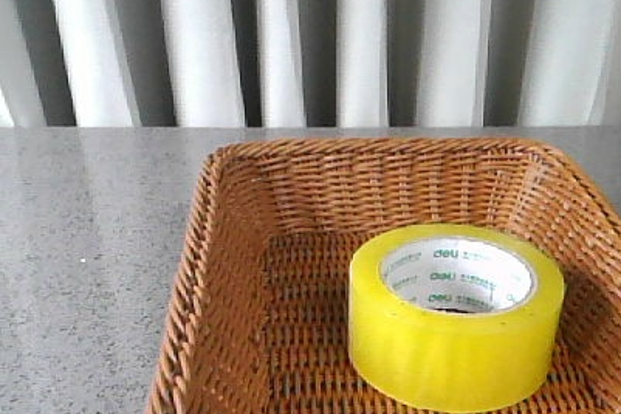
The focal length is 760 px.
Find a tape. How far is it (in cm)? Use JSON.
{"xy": [443, 286], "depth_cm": 43.3}
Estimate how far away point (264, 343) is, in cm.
40.9
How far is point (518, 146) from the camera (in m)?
0.53
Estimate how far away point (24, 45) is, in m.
0.67
